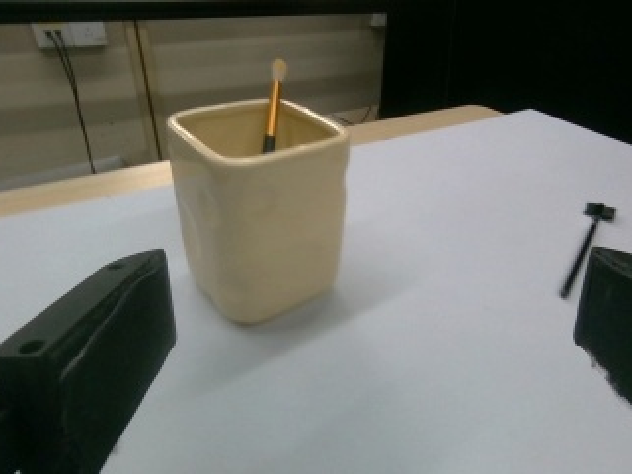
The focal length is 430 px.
- Give me the difference in range between the cup at pixel (261, 210) and pixel (113, 366), the first being farther. Round it.
- Around 14 cm
- Compute the norm of the vector from the cup at pixel (261, 210) to the gold-handled brush at pixel (271, 103). Round it.
- Around 9 cm
- Of the two, pixel (186, 103) and the gold-handled brush at pixel (271, 103), which is closest to the camera?
- The gold-handled brush at pixel (271, 103)
- Of pixel (461, 103) and pixel (239, 293), which has the smaller depth?
- Pixel (239, 293)
- Let me check the distance from pixel (113, 366) to pixel (186, 103). Round it.
- Around 154 cm
- Looking at this photo, what's the depth of pixel (627, 453)? Round it.
- Around 20 cm
- does pixel (520, 287) exceed 10 cm in distance from the camera
- Yes
